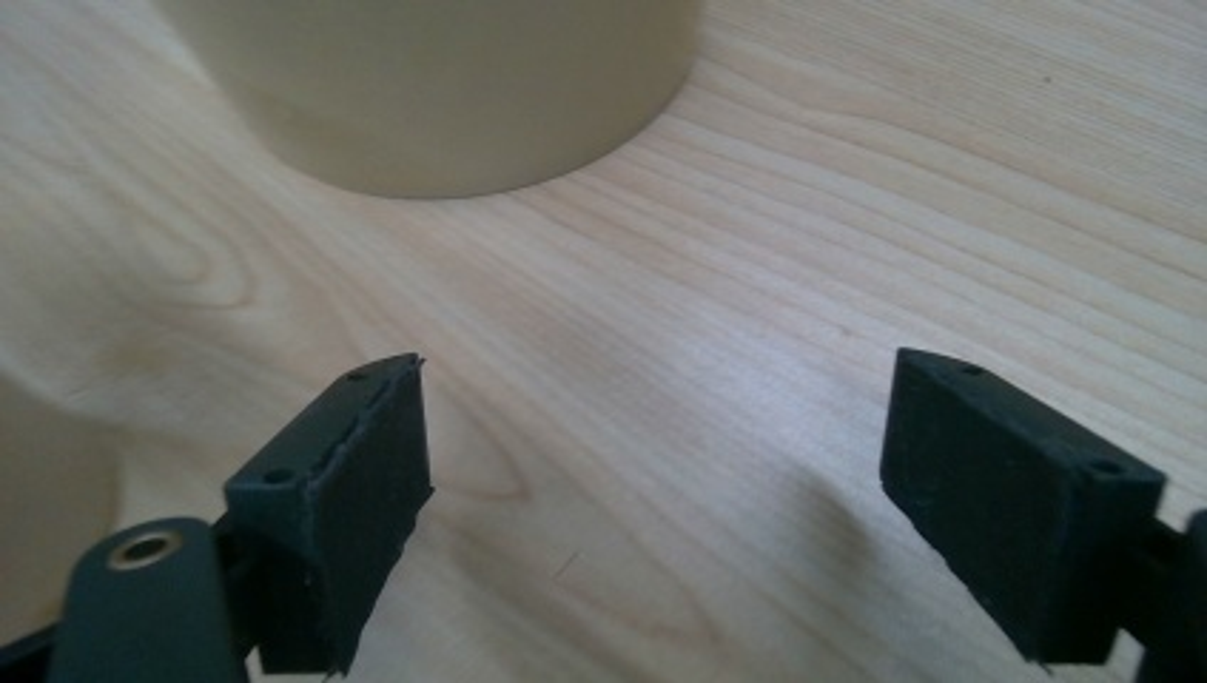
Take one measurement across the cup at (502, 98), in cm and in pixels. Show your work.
True size ≈ 10.1 cm
Opposite edges: (229, 98), (670, 98)
Apparent size = 670 - 229 = 441 px
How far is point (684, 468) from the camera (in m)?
0.114
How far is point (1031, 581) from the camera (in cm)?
6.5
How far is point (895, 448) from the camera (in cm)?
8.8
